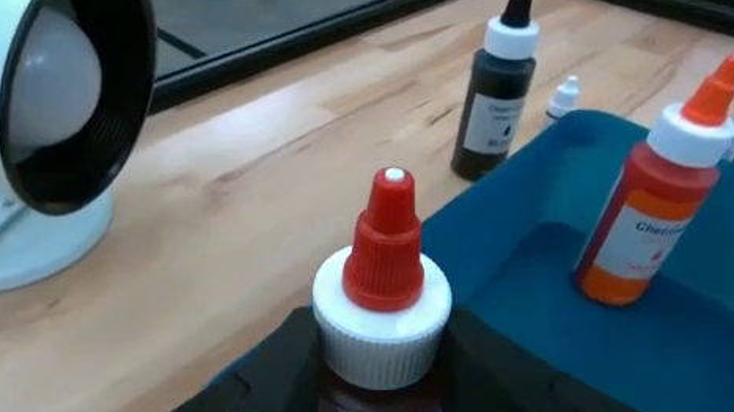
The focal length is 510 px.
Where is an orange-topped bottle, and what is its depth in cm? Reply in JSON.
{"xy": [670, 173], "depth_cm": 20.2}
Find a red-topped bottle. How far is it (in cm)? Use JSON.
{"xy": [381, 285], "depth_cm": 8.9}
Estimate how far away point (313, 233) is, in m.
0.289
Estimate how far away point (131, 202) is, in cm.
30.4
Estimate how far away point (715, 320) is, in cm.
25.0
